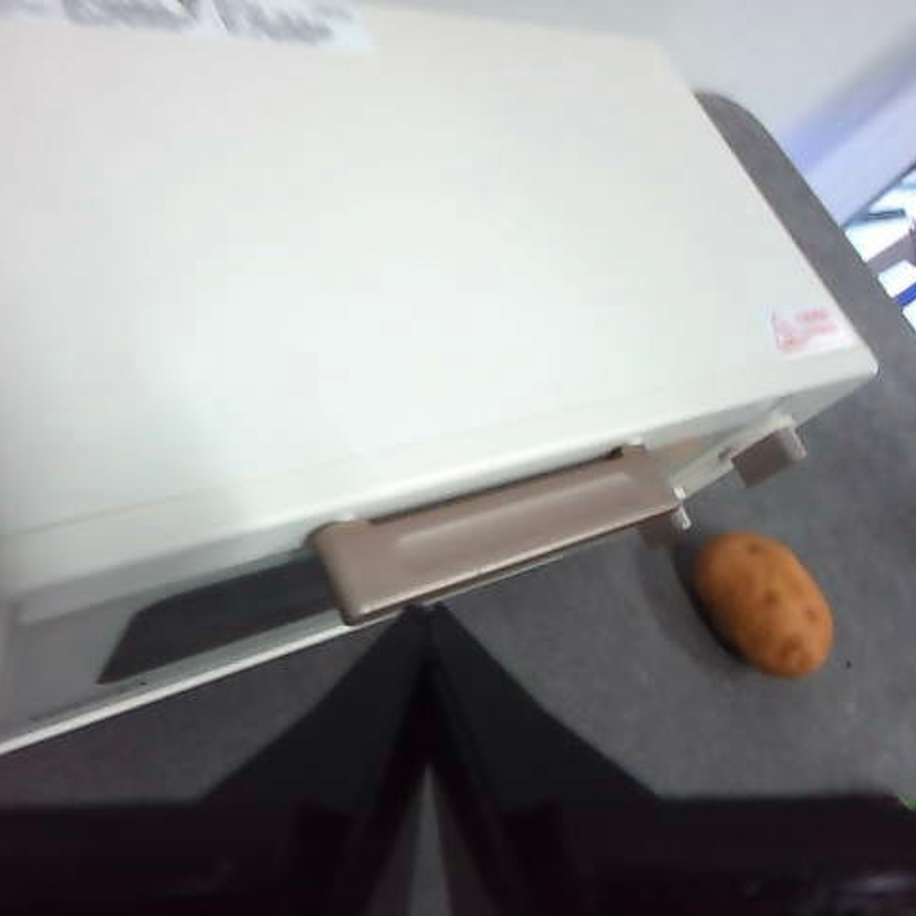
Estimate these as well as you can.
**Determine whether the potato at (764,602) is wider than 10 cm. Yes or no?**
no

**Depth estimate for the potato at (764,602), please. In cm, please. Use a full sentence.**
From the look of it, the potato at (764,602) is 50.0 cm from the camera.

